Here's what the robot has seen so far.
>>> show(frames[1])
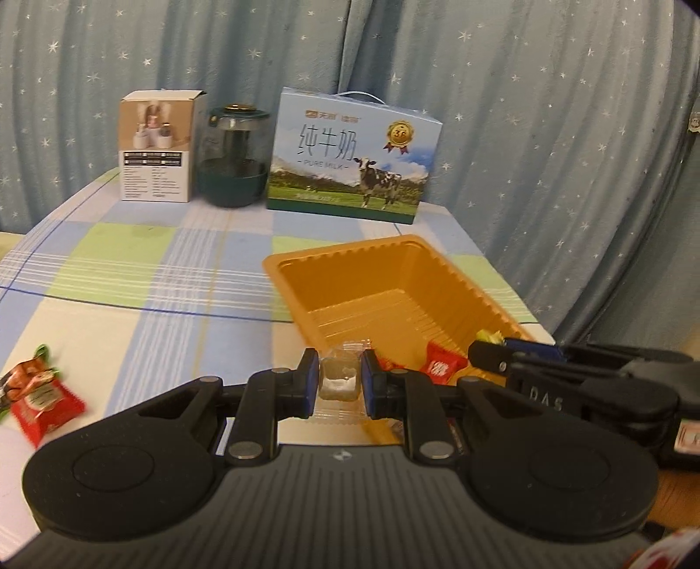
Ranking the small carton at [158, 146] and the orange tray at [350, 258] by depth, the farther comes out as the small carton.
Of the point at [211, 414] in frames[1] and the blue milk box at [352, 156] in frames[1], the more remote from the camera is the blue milk box at [352, 156] in frames[1].
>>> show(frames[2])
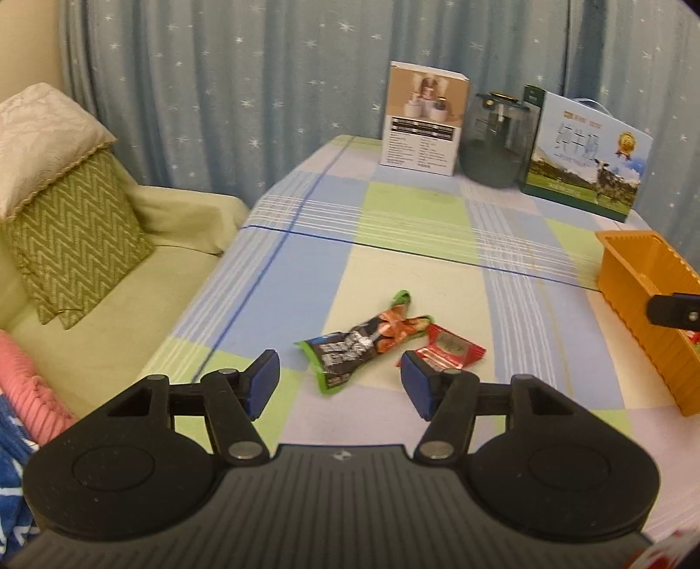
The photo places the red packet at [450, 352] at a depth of 21.2 cm.
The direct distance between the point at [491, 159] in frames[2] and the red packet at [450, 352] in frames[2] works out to 43.0 cm.
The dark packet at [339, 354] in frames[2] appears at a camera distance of 22.5 cm.
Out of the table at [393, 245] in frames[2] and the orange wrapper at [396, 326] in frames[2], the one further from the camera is the table.
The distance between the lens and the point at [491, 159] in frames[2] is 50.2 cm.
